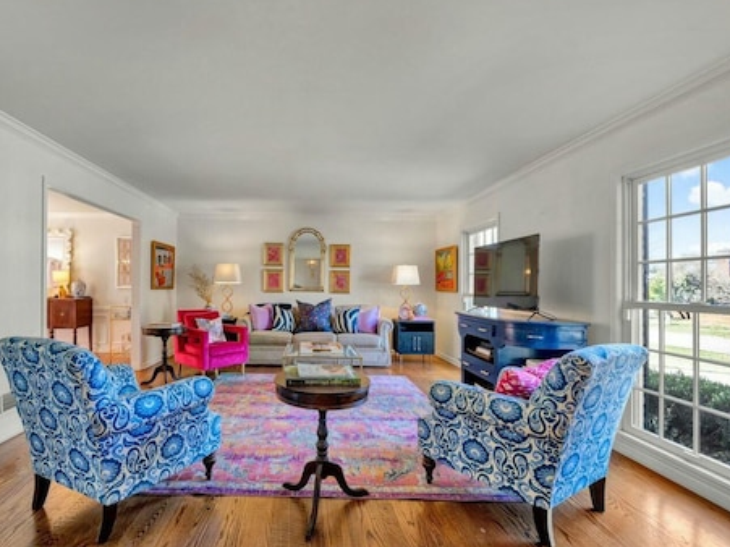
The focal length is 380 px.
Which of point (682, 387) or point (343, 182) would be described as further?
point (343, 182)

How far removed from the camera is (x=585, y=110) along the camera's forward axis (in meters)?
2.93

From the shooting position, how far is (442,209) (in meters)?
6.26

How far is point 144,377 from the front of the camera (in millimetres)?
4345

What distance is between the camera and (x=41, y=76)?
6.64 ft

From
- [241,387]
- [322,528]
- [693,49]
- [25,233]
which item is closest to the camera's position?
[322,528]

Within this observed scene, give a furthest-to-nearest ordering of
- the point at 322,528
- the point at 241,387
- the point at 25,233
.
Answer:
1. the point at 241,387
2. the point at 25,233
3. the point at 322,528

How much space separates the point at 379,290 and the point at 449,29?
15.9ft

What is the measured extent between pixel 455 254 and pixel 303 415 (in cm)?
355

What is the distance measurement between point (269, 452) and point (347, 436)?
637 mm

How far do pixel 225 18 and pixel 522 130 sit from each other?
2361mm

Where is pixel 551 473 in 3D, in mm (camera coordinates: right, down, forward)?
(802, 898, 1763)

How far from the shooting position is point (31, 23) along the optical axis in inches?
63.3

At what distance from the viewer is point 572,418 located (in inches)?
67.4

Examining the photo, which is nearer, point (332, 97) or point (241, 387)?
point (332, 97)

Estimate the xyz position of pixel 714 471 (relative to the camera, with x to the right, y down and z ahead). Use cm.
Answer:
(195, 115, 241)

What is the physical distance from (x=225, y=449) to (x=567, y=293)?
10.3 feet

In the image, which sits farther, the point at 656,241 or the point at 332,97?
the point at 656,241

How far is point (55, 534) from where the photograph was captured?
151cm

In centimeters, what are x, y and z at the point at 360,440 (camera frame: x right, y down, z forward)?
(-6, 128, 280)

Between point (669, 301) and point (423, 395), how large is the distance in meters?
2.20

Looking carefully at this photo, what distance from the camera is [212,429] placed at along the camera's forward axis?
2.03 meters

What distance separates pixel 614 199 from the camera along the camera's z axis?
317 centimetres
